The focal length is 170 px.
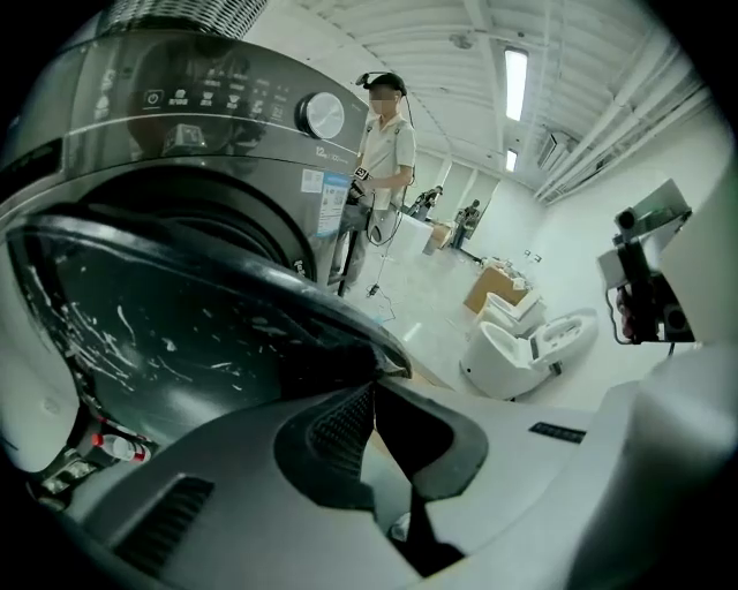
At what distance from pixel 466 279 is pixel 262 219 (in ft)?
11.191

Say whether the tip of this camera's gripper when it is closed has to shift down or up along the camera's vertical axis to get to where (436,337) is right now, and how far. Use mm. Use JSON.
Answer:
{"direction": "down", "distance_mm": 349}

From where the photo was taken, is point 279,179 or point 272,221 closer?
point 279,179

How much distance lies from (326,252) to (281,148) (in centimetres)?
20.6

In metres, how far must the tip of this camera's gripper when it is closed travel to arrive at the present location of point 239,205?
0.242

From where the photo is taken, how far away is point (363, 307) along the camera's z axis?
153.7cm

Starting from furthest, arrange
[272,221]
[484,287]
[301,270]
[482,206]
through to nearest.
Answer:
[482,206] > [484,287] > [301,270] > [272,221]

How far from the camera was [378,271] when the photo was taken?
2.167 meters

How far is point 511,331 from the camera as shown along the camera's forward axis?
4.654 ft

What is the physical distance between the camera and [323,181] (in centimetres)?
23.8

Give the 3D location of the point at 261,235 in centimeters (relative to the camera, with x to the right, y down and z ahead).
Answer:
(-15.7, -8.4, 22.3)

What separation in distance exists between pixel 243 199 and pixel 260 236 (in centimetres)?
6.0

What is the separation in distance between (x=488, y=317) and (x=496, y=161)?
4.015 m

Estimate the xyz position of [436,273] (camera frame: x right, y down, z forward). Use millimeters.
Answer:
(1102, -324, 2734)

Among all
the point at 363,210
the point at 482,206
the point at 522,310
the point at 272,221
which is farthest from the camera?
the point at 482,206

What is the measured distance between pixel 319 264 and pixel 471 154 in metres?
5.341

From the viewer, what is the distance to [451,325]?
1.730 meters

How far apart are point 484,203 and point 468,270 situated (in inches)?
81.89

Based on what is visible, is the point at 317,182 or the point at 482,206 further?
the point at 482,206

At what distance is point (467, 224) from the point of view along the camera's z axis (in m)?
4.231

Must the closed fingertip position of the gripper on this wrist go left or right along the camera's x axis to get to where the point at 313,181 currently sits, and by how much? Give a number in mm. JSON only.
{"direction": "left", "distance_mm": 90}

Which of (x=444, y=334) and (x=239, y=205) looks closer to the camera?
(x=239, y=205)

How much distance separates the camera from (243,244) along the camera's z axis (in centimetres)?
21.1

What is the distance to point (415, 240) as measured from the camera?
2.787m

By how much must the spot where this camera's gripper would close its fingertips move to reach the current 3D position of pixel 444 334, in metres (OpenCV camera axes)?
(0.719, 0.347, 1.469)

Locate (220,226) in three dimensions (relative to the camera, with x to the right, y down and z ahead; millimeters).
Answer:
(-185, -84, 171)

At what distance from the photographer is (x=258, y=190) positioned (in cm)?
17.4
